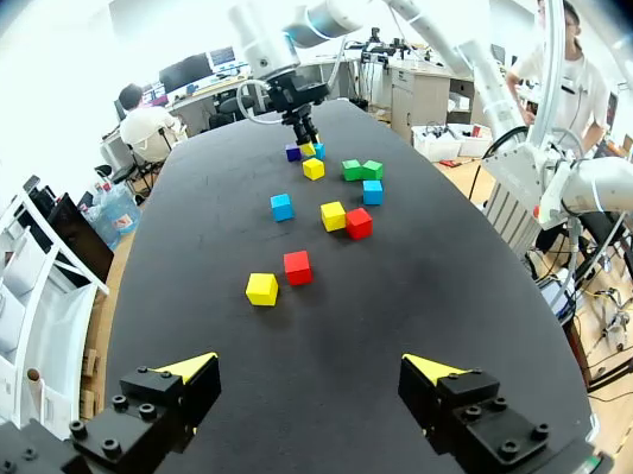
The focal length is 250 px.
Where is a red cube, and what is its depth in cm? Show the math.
Pixel: (295, 261)
Edges: (294, 252), (301, 284)
Size in the image = √((301 - 294)² + (284 - 252)²) = 33 px
Physical size ≈ 4.3 cm
Depth = focal length · physical size / size in the image = 250 · 4.3 / 33 = 32.6 cm
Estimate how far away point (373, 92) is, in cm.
213.7
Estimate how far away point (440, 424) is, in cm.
6.3
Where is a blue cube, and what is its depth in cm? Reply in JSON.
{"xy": [279, 202], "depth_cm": 39.6}
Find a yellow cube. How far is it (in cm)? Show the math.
Pixel: (264, 285)
Edges: (246, 289), (277, 289)
Size in the image = 277 - 246 = 31 px
Physical size ≈ 3.8 cm
Depth = focal length · physical size / size in the image = 250 · 3.8 / 31 = 30.6 cm
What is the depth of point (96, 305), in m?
1.345
